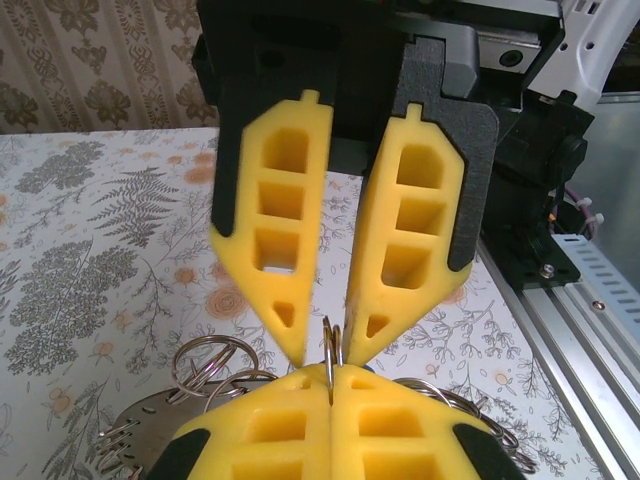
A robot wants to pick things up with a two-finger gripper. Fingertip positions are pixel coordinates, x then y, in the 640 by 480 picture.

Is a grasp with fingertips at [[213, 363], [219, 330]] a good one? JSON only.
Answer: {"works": true}

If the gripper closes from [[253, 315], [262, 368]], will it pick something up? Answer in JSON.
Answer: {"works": false, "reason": "slips"}

